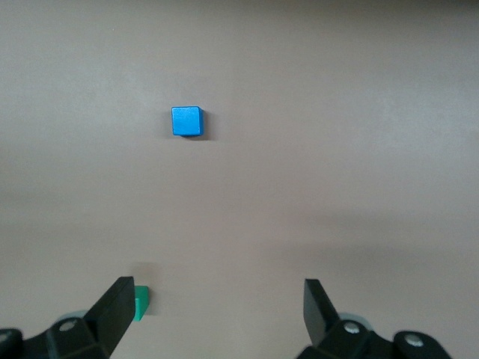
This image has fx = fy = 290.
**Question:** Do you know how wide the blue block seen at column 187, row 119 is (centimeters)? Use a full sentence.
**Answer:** The real width of the blue block seen at column 187, row 119 is roughly 5 cm.

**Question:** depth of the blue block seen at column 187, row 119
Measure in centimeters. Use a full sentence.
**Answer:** Along the camera's viewing axis, the blue block seen at column 187, row 119 is 51 cm out.

